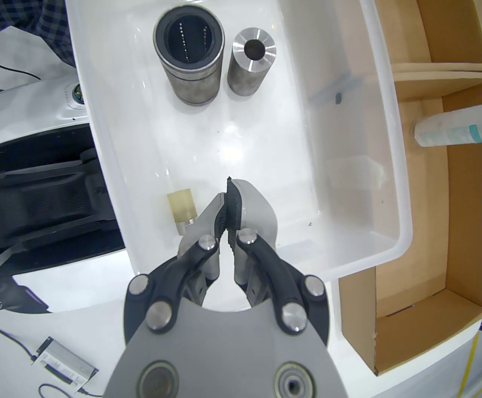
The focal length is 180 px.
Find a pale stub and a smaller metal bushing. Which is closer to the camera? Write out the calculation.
Pale stub: at (181, 208), depth ≈ 19.9 cm
Smaller metal bushing: at (252, 62), depth ≈ 15.0 cm
Depths: 15.0 < 19.9
Closer to the camera: smaller metal bushing
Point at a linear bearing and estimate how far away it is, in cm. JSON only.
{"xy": [189, 56], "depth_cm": 16.0}
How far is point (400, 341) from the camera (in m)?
0.215
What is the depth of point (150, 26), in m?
0.184
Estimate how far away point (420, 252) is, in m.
0.247
